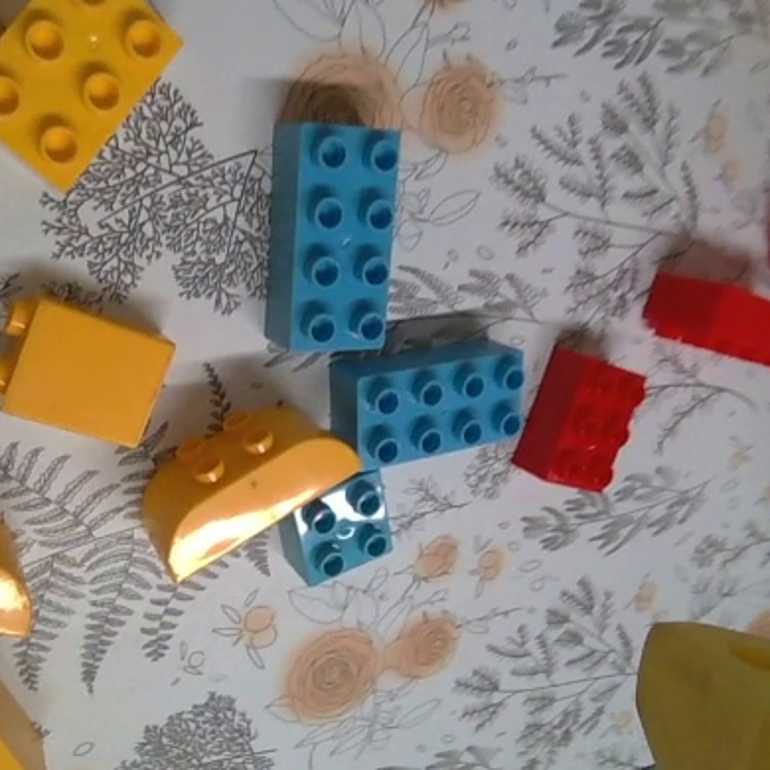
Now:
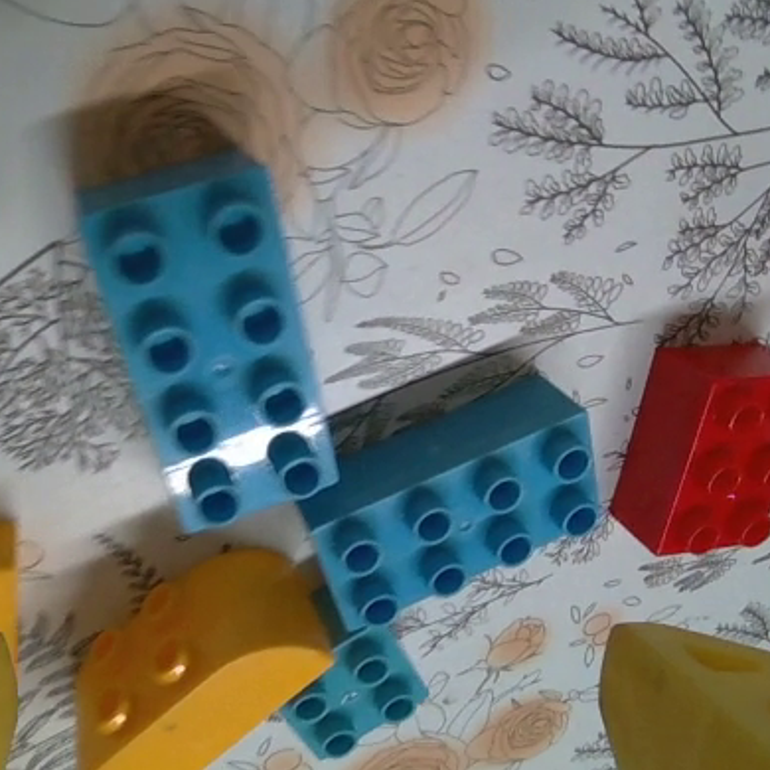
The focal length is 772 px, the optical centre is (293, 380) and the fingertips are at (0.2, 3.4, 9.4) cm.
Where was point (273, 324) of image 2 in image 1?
[384, 221]
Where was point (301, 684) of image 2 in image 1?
[340, 475]
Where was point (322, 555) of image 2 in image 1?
[359, 402]
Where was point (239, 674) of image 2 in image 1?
[306, 453]
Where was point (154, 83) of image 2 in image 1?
[336, 80]
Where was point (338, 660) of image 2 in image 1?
[347, 493]
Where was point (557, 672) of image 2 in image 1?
[457, 596]
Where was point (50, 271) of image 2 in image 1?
[245, 167]
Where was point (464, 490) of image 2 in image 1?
[450, 380]
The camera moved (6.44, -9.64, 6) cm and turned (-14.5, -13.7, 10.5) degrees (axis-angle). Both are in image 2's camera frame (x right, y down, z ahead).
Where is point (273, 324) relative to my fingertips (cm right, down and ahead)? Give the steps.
In image 1: (384, 221)
Lens distortion: small
Corrected for the turn = (384, 221) rotated by (14.5, 13.7, -10.5) degrees = (543, -51)
Disparity in y = -51 − 324 = -375 px
Pixels from centre = -51 − 380 = -431 px
Depth = (focal length × move down − pixels from centre × move ahead) / disparity = (772 × (-9.64) − (-431) × 6) / (-375) = (-7442.08 − (-2586)) / (-375) = -4856.08 / (-375) = 12.9 cm
Right of the camera = (x − centre x) × depth / focal length = (273 − 293) × 12.9 / 772 = -0.3 cm
Down from the camera = (y − centre y) × depth / focal length = (324 − 380) × 12.9 / 772 = -0.9 cm
From the fingertips = (right, down, depth) − fingertips = (-0.3, -0.9, 12.9) − (0.2, 3.4, 9.4) = (-0.5, -4.3, 3.5) cm
If I closed now, would that point be between the fingertips? no
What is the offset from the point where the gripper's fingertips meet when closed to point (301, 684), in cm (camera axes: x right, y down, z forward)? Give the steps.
In image 1: (340, 475)
Lens distortion: small
Corrected for the turn = (340, 475) rotated by (14.5, 13.7, -10.5) degrees = (531, 250)
Disparity in y = 250 − 684 = -434 px
Pixels from centre = 250 − 380 = -130 px
Depth = (focal length × move down − pixels from centre × move ahead) / disparity = (772 × (-9.64) − (-130) × 6) / (-434) = (-7442.08 − (-780)) / (-434) = -6662.08 / (-434) = 15.4 cm
Right of the camera = (x − centre x) × depth / focal length = (301 − 293) × 15.4 / 772 = 0.2 cm
Down from the camera = (y − centre y) × depth / focal length = (684 − 380) × 15.4 / 772 = 6.1 cm
From the fingertips = (right, down, depth) − fingertips = (0.2, 6.1, 15.4) − (0.2, 3.4, 9.4) = (0.0, 2.7, 6.0) cm
If I closed now, would that point be between the fingertips? no
